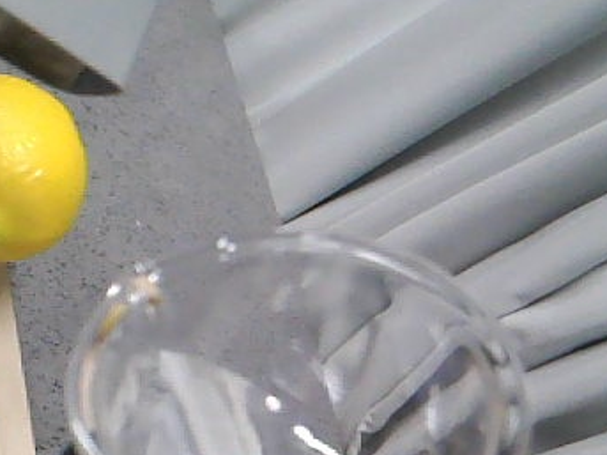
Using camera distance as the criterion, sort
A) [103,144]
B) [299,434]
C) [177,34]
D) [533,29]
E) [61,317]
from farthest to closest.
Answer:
[177,34]
[533,29]
[103,144]
[61,317]
[299,434]

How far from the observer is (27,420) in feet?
1.099

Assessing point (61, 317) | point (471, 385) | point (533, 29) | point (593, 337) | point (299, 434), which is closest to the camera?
point (471, 385)

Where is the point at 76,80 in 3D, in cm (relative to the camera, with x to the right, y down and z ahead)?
(-4.0, -2.6, 15.2)

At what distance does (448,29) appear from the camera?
653 mm

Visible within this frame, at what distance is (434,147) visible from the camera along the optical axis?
67.3 cm

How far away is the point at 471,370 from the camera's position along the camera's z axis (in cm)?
10.4

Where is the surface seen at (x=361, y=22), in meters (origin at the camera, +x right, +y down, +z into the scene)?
(0.048, -0.169, 0.721)

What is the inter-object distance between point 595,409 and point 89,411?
0.500 metres

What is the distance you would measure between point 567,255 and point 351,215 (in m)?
0.175

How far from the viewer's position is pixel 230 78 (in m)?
0.736

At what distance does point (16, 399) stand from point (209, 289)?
0.248 meters

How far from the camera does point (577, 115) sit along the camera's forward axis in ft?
1.917

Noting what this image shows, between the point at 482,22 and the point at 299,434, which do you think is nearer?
the point at 299,434

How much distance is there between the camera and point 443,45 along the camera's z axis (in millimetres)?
652

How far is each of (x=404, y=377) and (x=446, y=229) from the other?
50.3 cm

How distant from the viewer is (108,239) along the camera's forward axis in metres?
0.472

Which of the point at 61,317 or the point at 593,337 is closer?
the point at 61,317

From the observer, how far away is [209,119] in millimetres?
663

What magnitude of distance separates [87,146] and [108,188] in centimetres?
2.7

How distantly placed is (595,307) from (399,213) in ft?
0.529

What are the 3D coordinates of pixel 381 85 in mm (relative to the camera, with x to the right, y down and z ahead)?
(60, -109, 674)

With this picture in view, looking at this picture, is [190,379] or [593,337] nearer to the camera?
[190,379]
